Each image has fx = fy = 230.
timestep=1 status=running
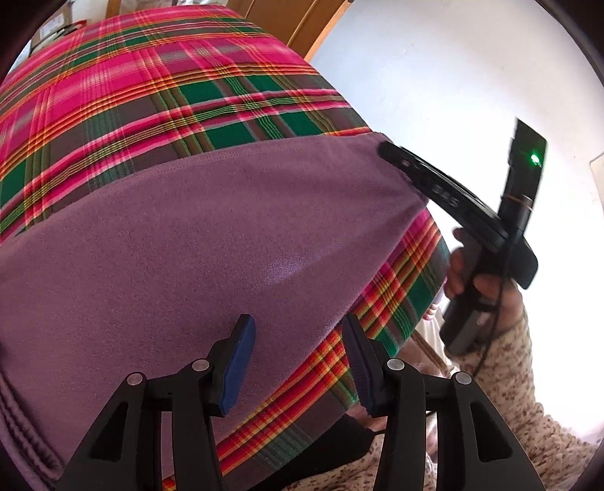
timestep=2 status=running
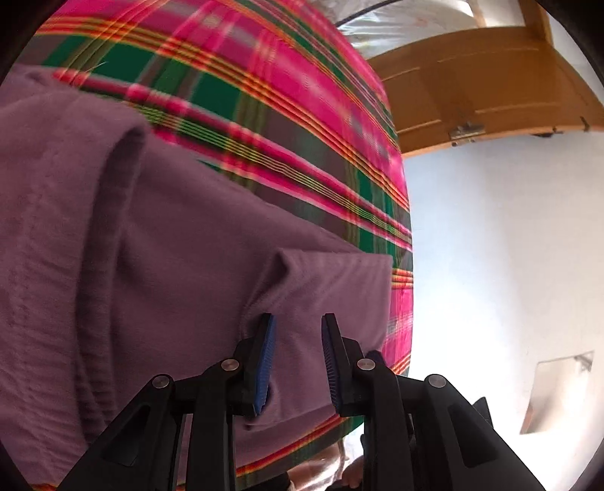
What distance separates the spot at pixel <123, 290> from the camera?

approx. 2.9 inches

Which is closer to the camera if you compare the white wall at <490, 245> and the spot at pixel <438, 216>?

the white wall at <490, 245>

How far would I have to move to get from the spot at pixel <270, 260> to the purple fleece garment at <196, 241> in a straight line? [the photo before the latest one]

approx. 1.9 inches

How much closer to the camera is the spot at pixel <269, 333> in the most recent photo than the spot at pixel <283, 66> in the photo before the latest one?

5.1 inches

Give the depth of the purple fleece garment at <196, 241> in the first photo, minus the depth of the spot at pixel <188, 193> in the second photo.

1.2 inches

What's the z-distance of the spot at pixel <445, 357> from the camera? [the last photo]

approx. 37.5 inches

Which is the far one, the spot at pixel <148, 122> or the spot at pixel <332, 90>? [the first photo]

the spot at pixel <332, 90>

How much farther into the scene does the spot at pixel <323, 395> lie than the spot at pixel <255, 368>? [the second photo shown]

approx. 3.0 inches

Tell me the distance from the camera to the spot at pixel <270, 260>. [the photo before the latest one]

approx. 5.8 inches

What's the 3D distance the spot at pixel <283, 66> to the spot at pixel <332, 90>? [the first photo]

approx. 3.1 inches

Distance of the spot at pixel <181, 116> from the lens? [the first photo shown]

approx. 5.9 inches

